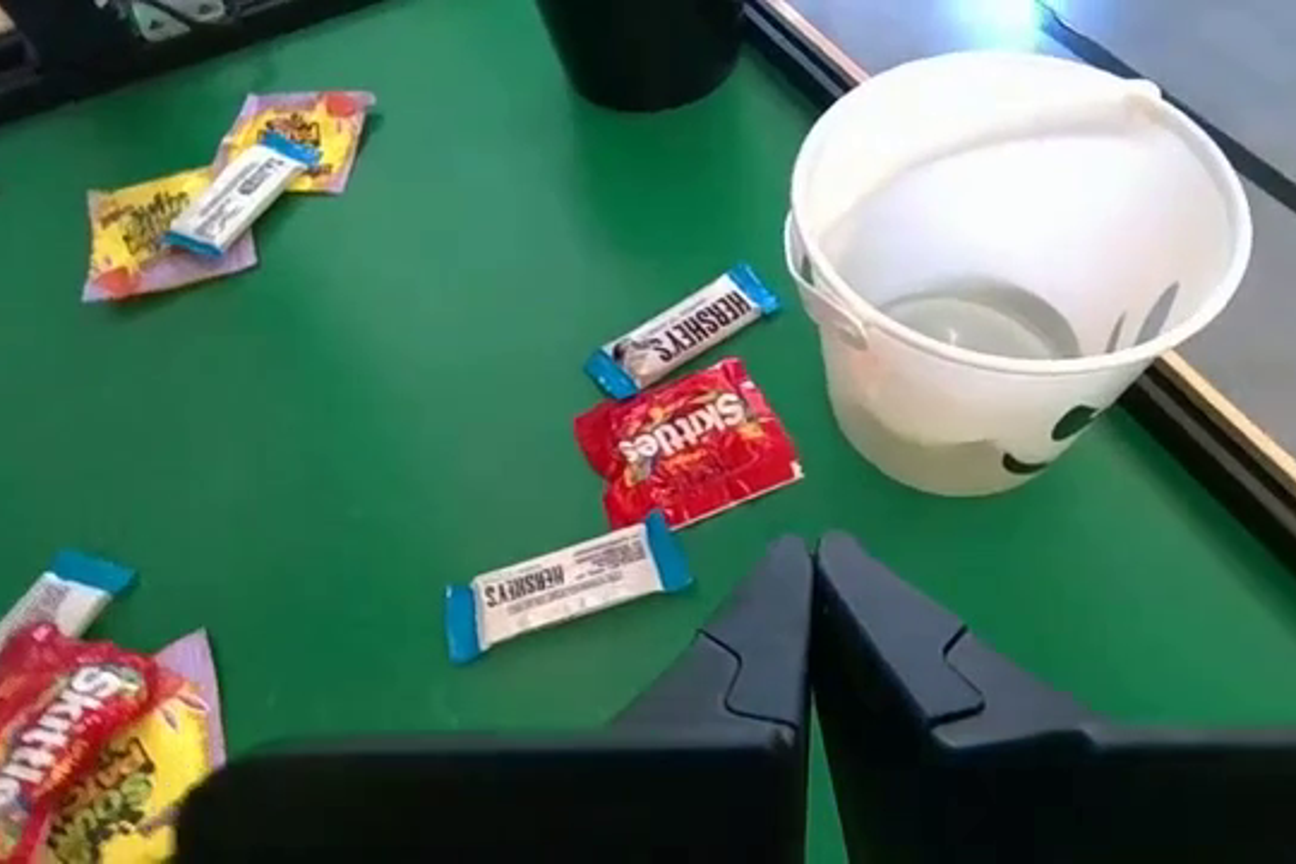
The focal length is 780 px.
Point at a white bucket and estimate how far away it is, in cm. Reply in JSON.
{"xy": [1016, 267], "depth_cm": 35.5}
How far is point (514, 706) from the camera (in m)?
0.287
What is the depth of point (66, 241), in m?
0.422
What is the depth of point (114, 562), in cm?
32.1
